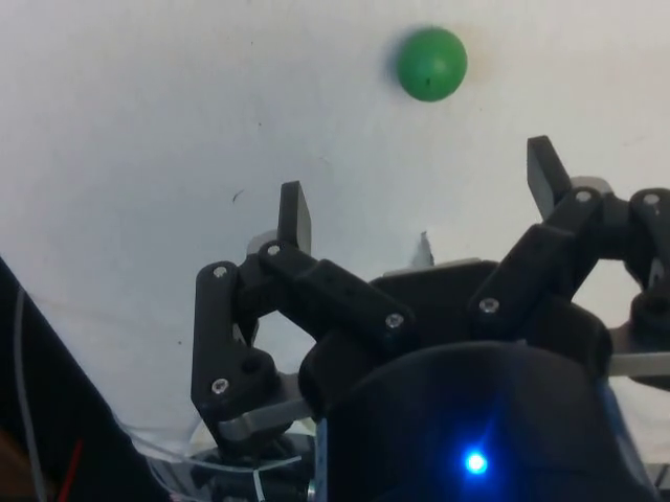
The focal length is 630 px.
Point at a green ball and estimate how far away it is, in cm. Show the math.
Location: (431, 64)
Edge pixels: (404, 89), (457, 36)
Span in the image = √((457 − 404)² + (89 − 36)²) = 75 px
Physical span ≈ 4.3 cm
Distance from the camera = focal length × physical span ÷ span in the image = 630 × 4.3 ÷ 75 = 36.1 cm
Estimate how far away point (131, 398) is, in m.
0.73
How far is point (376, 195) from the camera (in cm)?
50.0
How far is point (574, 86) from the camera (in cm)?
42.9
